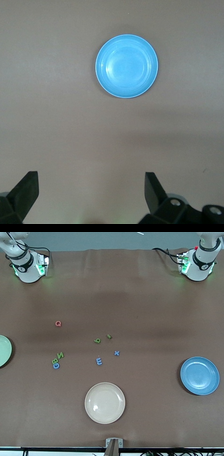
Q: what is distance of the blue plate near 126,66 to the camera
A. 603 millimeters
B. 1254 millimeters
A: A. 603 millimeters
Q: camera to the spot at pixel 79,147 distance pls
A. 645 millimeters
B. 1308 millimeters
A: A. 645 millimeters
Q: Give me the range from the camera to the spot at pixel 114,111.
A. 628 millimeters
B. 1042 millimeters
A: A. 628 millimeters
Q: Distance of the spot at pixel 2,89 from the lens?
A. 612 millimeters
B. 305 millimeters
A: A. 612 millimeters
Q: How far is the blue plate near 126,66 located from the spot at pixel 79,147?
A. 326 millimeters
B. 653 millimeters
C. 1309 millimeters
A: A. 326 millimeters
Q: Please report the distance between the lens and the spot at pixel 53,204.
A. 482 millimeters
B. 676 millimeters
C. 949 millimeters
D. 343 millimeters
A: B. 676 millimeters
